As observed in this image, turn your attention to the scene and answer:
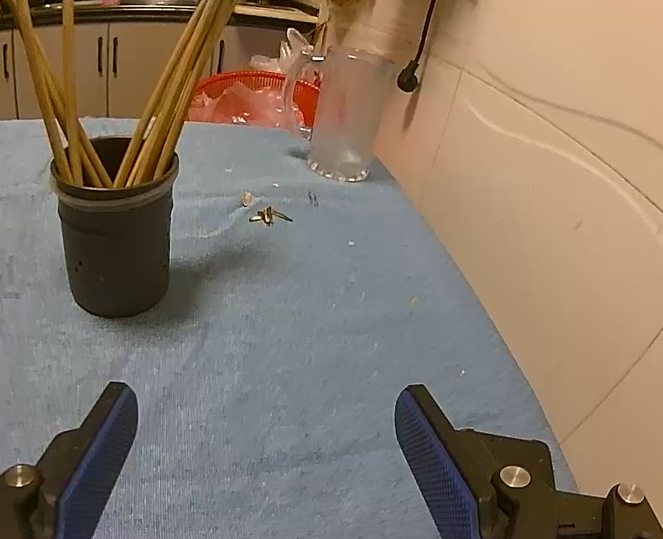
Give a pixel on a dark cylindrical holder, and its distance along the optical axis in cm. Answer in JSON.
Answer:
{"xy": [118, 240], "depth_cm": 23.1}

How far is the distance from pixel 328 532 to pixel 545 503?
0.514 ft

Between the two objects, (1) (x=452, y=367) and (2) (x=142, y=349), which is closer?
(2) (x=142, y=349)

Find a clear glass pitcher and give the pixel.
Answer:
(344,113)

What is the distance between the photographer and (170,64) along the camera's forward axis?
241 mm

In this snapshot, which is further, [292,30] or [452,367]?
[292,30]

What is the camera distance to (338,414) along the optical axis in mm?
252

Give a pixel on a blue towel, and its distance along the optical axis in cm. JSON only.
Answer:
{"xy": [256, 339], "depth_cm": 28.4}

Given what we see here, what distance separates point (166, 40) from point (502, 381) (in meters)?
1.420

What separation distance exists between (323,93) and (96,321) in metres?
0.353

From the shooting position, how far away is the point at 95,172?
0.806ft

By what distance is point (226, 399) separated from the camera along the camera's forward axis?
0.240m

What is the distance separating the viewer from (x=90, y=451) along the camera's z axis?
0.075m

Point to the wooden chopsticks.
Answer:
(69, 68)

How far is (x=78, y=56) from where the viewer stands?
46.15 inches

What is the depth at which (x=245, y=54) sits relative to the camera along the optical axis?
4.336 feet

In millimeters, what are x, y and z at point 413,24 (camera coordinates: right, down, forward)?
(165, -443, 697)

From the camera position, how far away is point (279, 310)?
313 millimetres

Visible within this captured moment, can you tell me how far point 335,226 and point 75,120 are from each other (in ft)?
0.851

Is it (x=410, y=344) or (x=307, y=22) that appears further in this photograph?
(x=307, y=22)

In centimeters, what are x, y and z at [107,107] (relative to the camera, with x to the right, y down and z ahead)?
(-77.5, -58.5, 132.2)
